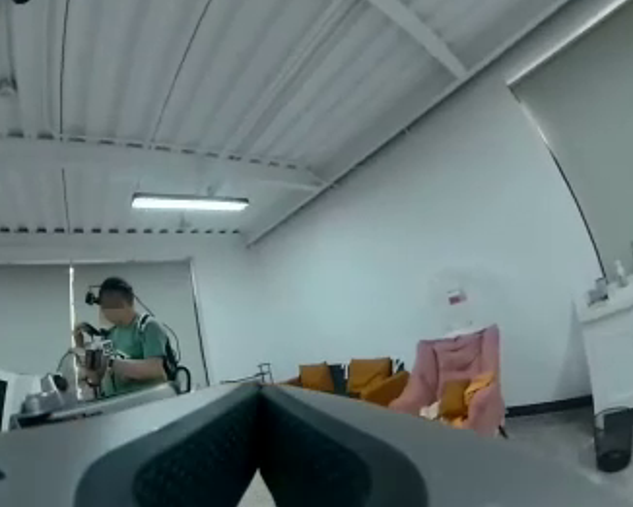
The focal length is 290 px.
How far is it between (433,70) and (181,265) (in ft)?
13.215

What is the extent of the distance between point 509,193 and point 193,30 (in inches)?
101.67

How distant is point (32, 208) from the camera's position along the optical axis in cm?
226.0

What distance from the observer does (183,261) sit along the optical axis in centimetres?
412.6

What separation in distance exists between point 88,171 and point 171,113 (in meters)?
1.089

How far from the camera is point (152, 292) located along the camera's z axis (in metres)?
3.710

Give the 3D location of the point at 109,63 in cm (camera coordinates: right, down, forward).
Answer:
(-123.6, -118.8, 129.7)

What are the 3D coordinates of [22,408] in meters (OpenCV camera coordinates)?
(-0.214, 0.126, 0.139)

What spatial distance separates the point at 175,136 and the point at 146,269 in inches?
93.07

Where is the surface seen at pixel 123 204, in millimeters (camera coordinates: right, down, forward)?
(-2249, -559, 2911)

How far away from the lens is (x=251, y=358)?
14.083 feet

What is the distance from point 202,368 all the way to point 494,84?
15.531 ft

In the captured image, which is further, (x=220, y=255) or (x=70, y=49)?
(x=220, y=255)

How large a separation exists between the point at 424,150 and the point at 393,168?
1.229ft

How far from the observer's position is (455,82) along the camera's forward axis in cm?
226.0

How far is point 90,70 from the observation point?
127.4 cm

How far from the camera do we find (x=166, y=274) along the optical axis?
12.833 feet

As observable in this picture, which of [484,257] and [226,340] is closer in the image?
[484,257]

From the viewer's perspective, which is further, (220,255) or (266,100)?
(220,255)

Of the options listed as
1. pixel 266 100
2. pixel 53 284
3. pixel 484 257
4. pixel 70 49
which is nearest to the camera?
pixel 70 49

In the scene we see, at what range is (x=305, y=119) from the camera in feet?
8.359

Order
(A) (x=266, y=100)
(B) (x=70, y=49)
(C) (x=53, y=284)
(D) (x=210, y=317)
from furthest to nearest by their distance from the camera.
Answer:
1. (D) (x=210, y=317)
2. (C) (x=53, y=284)
3. (A) (x=266, y=100)
4. (B) (x=70, y=49)

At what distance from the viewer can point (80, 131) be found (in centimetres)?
167.2
